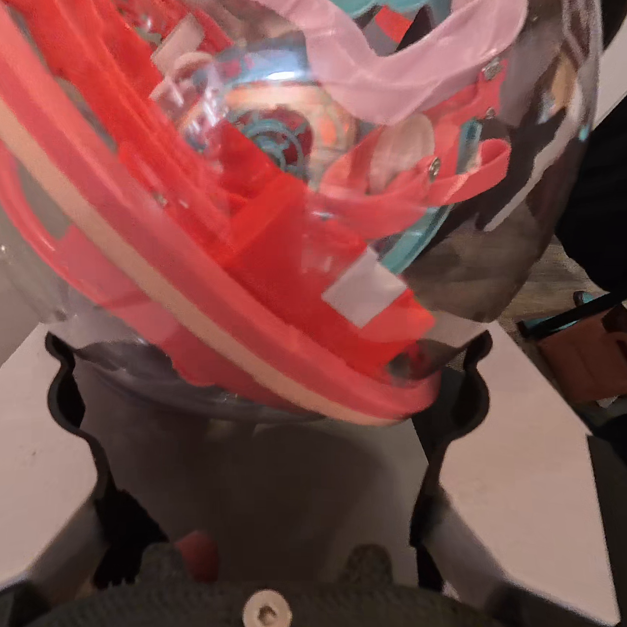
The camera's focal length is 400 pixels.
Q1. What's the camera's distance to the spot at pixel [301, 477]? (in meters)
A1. approximately 0.183 m

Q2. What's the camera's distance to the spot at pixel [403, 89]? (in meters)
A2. approximately 0.067 m

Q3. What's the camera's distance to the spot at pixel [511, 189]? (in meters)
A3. approximately 0.078 m

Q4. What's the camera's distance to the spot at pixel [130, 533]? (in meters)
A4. approximately 0.131 m

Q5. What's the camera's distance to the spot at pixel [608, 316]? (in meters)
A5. approximately 1.855 m

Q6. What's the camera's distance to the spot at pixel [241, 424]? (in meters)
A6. approximately 0.177 m

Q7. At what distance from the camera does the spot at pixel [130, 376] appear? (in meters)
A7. approximately 0.086 m

